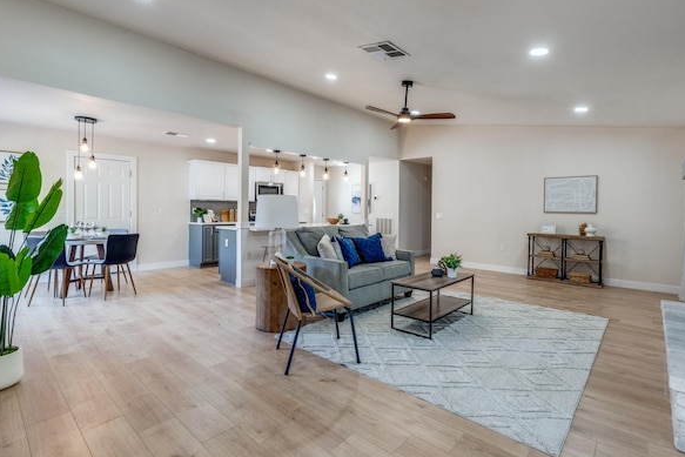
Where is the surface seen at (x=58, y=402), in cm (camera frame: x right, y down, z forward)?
(-182, 111, 233)

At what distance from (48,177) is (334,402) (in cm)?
629

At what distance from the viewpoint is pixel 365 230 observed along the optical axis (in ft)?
17.8

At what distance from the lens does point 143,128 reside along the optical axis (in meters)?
5.73

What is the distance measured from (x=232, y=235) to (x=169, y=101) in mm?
2158

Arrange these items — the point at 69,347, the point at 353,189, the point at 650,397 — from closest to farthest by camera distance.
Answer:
the point at 650,397
the point at 69,347
the point at 353,189

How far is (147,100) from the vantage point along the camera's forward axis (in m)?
4.36

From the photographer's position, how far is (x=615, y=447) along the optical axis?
189 cm

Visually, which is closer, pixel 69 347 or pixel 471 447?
pixel 471 447

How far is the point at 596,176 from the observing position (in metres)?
6.04

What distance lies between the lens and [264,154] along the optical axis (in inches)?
321

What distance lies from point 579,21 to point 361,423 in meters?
3.21

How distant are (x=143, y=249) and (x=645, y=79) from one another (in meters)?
7.99

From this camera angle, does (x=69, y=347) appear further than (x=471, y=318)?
No

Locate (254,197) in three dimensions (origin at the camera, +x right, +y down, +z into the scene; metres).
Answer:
(-2.02, -0.70, 8.27)

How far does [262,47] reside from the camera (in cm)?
433

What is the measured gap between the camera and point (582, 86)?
4.02m

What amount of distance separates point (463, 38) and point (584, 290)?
4456 mm

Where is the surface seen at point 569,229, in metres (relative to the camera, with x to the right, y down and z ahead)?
(4.09, 0.02, 6.37)

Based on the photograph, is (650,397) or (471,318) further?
(471,318)

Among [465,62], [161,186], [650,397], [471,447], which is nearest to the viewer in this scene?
[471,447]

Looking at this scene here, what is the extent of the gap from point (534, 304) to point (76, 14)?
20.5ft

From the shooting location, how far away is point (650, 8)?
235 centimetres
